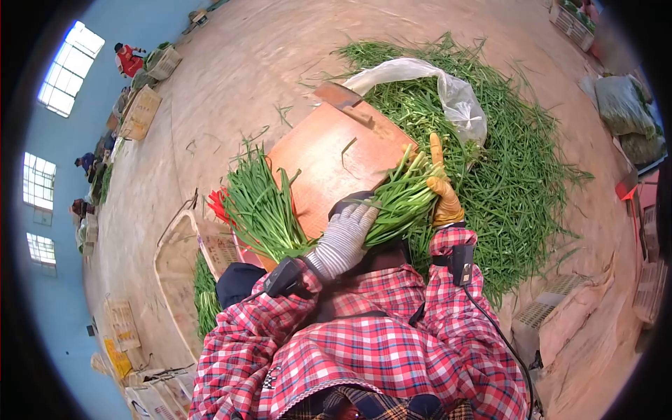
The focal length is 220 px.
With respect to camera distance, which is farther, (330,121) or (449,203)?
(330,121)

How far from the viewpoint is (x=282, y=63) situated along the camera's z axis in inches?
43.49

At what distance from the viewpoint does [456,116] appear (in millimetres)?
609

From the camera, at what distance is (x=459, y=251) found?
31.2 centimetres

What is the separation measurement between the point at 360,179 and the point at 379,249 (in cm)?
25.1

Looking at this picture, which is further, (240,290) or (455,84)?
(455,84)

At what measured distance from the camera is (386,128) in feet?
2.008

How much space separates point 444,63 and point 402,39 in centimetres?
32.7

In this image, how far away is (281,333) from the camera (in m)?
0.319

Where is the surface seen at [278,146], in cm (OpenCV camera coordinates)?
(-23.0, -22.3, 68.5)

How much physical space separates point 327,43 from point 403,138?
1.037m

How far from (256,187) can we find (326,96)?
389 mm

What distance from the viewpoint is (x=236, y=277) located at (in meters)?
0.512

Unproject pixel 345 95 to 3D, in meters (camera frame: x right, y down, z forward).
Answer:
(-0.003, -0.393, 0.650)

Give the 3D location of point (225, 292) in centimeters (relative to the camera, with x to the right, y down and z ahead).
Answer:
(-31.8, 21.2, 47.5)

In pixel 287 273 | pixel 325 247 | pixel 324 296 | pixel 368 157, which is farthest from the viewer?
pixel 368 157

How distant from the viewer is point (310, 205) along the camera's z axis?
24.83 inches

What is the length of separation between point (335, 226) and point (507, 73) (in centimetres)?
141.5

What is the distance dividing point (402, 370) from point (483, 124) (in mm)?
793

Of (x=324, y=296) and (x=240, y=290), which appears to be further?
(x=240, y=290)

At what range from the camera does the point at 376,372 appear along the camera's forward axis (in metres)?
0.183

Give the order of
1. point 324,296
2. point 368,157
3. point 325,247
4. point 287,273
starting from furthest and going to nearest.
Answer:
point 368,157 > point 324,296 > point 325,247 > point 287,273

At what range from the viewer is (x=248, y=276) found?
1.725 ft
